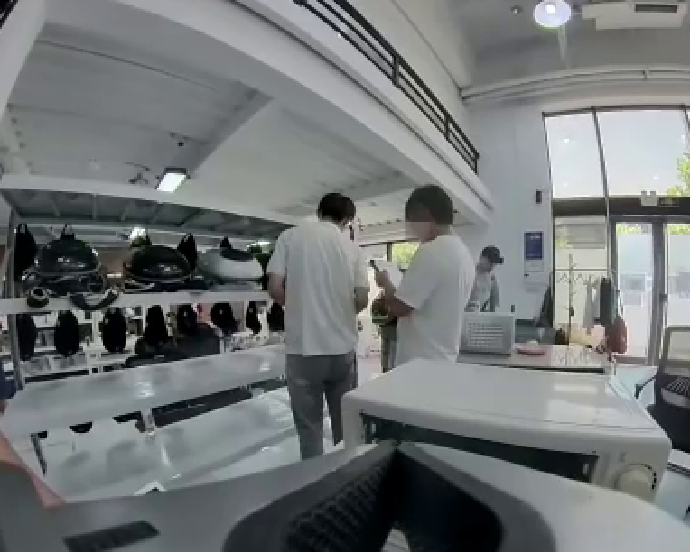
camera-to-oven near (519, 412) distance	0.8 feet
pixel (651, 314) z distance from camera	8.1 feet
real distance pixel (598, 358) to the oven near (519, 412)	6.3 feet
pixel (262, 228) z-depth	5.8 feet
